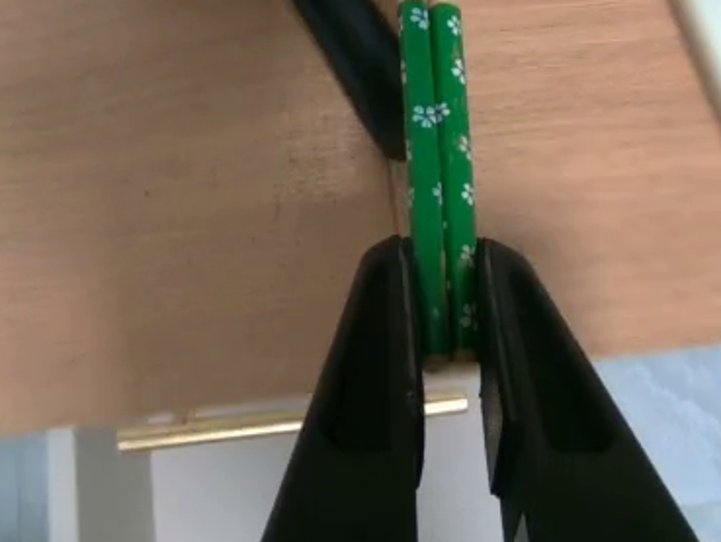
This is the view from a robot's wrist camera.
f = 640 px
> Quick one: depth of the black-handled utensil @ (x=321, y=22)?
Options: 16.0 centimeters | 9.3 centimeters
16.0 centimeters
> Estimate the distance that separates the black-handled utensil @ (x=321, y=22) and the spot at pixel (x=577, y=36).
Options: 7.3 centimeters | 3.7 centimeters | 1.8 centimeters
7.3 centimeters
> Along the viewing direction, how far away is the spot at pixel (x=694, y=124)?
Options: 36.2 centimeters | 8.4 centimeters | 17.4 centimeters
17.4 centimeters
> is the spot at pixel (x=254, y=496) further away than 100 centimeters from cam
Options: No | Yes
No
